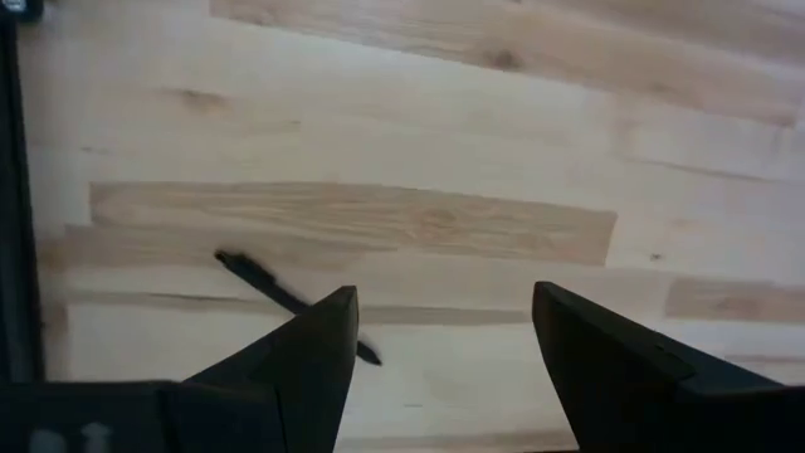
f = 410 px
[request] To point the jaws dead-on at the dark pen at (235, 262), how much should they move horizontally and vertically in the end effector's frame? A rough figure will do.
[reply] Left: 13 centimeters / down: 6 centimeters.
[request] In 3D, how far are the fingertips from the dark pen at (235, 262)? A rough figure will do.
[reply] Roughly 21 centimeters.
